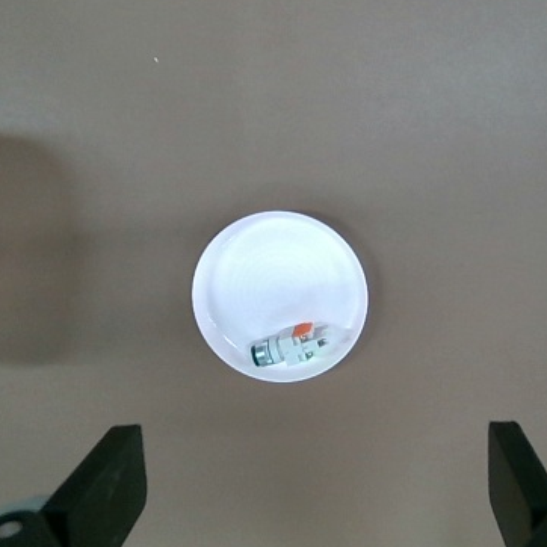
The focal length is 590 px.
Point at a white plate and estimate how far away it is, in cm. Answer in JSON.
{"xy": [280, 271], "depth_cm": 62.1}
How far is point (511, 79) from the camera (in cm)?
59.0
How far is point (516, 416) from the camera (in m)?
0.639
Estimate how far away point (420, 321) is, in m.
0.628
